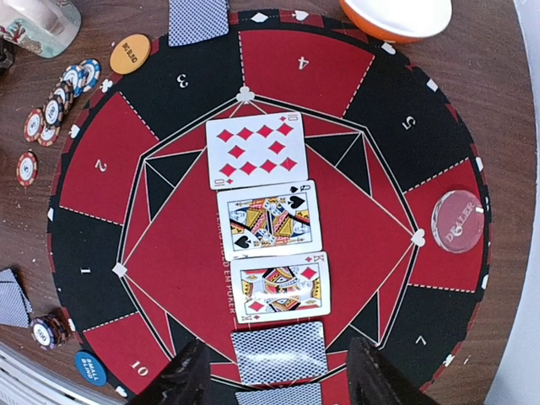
Report the distance the card @ column 256, row 149 lies ahead of the fingertips along the gripper's heading. A rough figure will do. Don't use digits.
=> eighteen centimetres
In the wrist view, how should the gripper be shifted to sit in line with the card @ column 256, row 149? A rough figure will do. Don't use digits.
=> left two centimetres and up three centimetres
